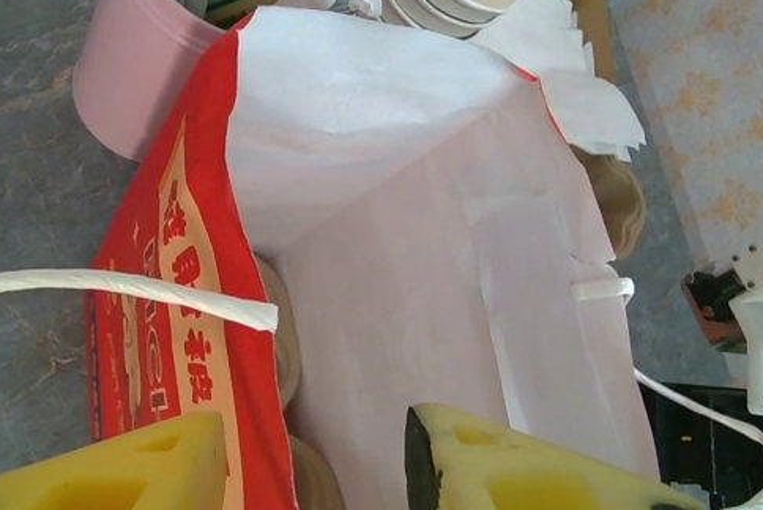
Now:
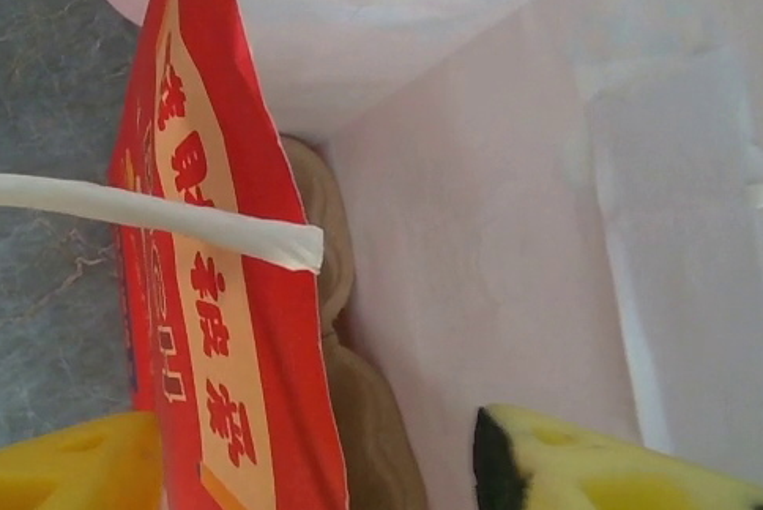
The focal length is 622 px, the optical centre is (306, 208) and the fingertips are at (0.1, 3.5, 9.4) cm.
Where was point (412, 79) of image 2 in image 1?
[348, 204]
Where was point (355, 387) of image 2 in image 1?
[303, 471]
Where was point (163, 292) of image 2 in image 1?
[159, 362]
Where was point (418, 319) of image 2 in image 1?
[355, 406]
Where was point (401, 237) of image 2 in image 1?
[340, 335]
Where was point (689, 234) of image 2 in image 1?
[541, 322]
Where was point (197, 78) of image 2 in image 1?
[196, 212]
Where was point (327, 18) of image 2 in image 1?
[280, 161]
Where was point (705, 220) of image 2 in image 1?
[549, 311]
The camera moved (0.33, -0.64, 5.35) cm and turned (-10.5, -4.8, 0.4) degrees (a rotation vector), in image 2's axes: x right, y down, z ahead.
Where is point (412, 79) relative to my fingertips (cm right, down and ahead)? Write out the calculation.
Match in image 1: (348, 204)
Lens distortion: small, but the shift is too small to rely on once the turn is undone
Depth ≈ 24.7 cm
Right of the camera = (x - centre x) × depth / focal length = (412 - 306) × 24.7 / 622 = 4.2 cm
Down from the camera = (y - centre y) × depth / focal length = (79 - 208) × 24.7 / 622 = -5.1 cm
Offset = (right, down, depth) - fingertips = (4.2, -5.1, 24.7) - (0.1, 3.5, 9.4) = (4.1, -8.6, 15.3) cm
Would closing now pinch that exact spot? no
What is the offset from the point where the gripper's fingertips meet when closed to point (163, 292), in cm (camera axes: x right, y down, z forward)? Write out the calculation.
Match in image 1: (159, 362)
Lens distortion: small
Corrected for the turn = (159, 362) rotated by (10.5, 4.8, -0.4) degrees = (217, 244)
Parallax in x = 217 - 163 = 54 px
Pixels from centre = 217 - 306 = -89 px
Depth = (focal length × move right - pixels from centre × move ahead) / parallax = (622 × 0.33 - (-89) × 5.35) / 54 = (205.26 - (-476.15)) / 54 = 681.41 / 54 = 12.6 cm
Right of the camera = (x - centre x) × depth / focal length = (163 - 306) × 12.6 / 622 = -2.9 cm
Down from the camera = (y - centre y) × depth / focal length = (292 - 208) × 12.6 / 622 = 1.7 cm
Offset = (right, down, depth) - fingertips = (-2.9, 1.7, 12.6) - (0.1, 3.5, 9.4) = (-3.0, -1.8, 3.2) cm
Would closing now pinch that exact spot? no
